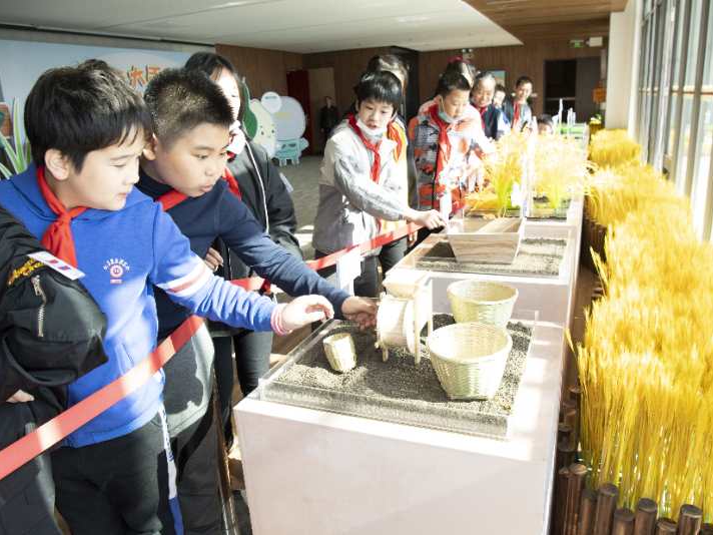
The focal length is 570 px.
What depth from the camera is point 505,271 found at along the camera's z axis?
1665mm

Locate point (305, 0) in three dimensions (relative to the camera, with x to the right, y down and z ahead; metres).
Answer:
(-0.70, -3.70, 7.92)

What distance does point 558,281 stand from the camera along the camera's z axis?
1.59 metres

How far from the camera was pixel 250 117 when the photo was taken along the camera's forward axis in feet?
7.42

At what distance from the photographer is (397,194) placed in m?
2.56

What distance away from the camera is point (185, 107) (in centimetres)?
121

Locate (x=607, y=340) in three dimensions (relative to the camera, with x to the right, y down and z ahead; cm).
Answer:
(56, 16, 126)

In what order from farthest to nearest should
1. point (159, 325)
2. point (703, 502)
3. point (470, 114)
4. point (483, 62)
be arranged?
point (483, 62)
point (470, 114)
point (159, 325)
point (703, 502)

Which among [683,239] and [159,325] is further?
[683,239]

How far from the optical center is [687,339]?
1276mm

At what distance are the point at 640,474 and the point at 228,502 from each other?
3.63 ft

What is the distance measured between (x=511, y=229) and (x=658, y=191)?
50.2 inches

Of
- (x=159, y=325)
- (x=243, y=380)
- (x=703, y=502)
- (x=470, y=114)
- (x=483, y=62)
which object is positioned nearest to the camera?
(x=703, y=502)

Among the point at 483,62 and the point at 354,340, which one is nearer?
the point at 354,340

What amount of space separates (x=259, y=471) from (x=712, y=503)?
0.84 metres

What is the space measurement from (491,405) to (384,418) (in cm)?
18

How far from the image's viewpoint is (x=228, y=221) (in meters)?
1.42

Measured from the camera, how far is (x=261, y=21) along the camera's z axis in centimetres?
985

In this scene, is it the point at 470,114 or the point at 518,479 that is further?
the point at 470,114

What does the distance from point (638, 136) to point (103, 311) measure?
7811mm

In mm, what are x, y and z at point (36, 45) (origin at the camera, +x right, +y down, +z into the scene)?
(-4726, -3278, 8515)

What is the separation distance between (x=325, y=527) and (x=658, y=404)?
2.16ft

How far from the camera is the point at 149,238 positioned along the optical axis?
1117 mm
